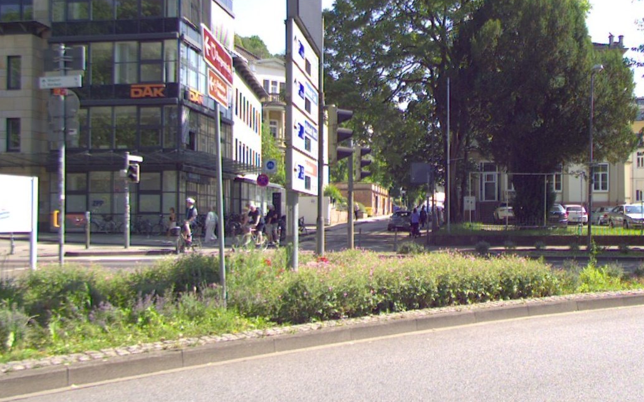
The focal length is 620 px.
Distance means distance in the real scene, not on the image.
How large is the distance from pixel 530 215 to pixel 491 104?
5.89 metres

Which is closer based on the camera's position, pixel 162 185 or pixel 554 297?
pixel 554 297

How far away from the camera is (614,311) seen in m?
8.71

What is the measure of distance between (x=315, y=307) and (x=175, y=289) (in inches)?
118

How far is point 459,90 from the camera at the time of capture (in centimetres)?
3033

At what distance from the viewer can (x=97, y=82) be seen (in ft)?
128

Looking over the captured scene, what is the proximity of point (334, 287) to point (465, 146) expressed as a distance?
39373mm

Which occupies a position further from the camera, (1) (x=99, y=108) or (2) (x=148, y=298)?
(1) (x=99, y=108)

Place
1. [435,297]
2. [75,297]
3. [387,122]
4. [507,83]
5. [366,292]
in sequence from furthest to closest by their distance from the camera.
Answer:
[387,122] > [507,83] > [435,297] > [366,292] > [75,297]

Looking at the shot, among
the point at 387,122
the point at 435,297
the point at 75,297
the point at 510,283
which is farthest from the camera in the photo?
the point at 387,122

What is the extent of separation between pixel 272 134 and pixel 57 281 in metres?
53.7

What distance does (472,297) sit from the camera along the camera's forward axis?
352 inches

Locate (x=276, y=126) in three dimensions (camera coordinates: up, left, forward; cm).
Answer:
(719, 441, 6347)

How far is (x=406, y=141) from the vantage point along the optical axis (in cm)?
4140

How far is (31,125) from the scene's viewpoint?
35.7 m

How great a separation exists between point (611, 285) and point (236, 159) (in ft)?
115

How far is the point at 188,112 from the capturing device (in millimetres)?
34073

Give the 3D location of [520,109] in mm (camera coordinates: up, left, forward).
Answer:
(4192, -9486, 28800)

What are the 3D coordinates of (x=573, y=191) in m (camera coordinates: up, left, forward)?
(0.75, -20.05, 47.71)

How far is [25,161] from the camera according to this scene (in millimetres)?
35734

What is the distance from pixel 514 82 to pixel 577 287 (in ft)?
62.3

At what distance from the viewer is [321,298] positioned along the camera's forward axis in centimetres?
770

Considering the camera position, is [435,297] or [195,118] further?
[195,118]
